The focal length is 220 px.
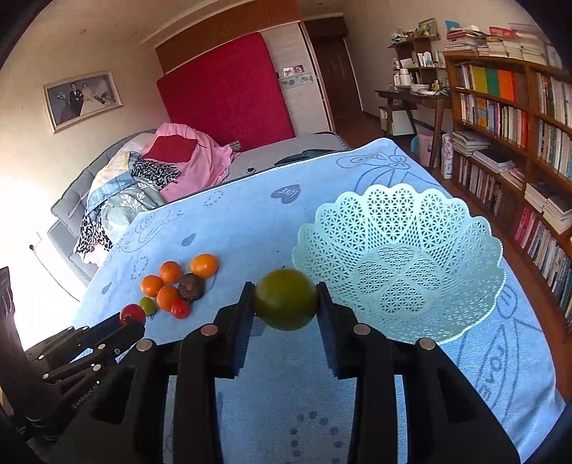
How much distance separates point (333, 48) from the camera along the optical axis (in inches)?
145.73

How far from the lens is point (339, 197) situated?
0.27 meters

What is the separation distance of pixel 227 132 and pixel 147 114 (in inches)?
49.08

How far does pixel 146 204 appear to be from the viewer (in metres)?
1.00

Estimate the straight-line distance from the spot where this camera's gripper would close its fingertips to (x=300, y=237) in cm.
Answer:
10.5

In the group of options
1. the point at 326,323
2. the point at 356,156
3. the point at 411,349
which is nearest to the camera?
the point at 411,349

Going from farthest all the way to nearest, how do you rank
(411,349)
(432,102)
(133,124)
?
(133,124) > (432,102) > (411,349)

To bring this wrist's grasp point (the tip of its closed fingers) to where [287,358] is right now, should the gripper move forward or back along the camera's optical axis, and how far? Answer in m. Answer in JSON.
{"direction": "forward", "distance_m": 0.062}

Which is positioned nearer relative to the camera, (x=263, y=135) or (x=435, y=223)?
(x=435, y=223)

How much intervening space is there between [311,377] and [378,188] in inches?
9.20

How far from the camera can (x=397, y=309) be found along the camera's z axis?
0.18 metres

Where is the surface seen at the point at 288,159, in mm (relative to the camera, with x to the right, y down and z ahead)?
(26, -375, 1057)

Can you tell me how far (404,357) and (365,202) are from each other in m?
0.23

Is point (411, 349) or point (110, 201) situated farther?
point (110, 201)

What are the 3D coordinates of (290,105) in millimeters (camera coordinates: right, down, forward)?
(109, -1915, 2871)

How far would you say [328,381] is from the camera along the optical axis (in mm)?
160

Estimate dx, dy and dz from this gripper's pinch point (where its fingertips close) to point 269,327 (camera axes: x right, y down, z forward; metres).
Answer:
(-0.017, 0.066, 0.097)

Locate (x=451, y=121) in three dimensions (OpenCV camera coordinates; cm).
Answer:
(142.2, -95.0, 126.3)

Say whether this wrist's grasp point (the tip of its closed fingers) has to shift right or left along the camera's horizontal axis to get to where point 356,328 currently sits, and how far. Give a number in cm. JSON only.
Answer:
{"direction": "right", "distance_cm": 2.8}

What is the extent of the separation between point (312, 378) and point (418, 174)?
0.38m

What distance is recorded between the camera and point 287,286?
106 millimetres

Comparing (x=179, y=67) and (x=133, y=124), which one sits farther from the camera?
(x=179, y=67)

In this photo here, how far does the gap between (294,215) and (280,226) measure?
1.21 inches

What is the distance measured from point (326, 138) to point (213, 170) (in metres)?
1.05

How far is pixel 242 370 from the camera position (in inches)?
7.59

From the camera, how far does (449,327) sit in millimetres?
125

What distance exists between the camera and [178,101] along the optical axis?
2.65m
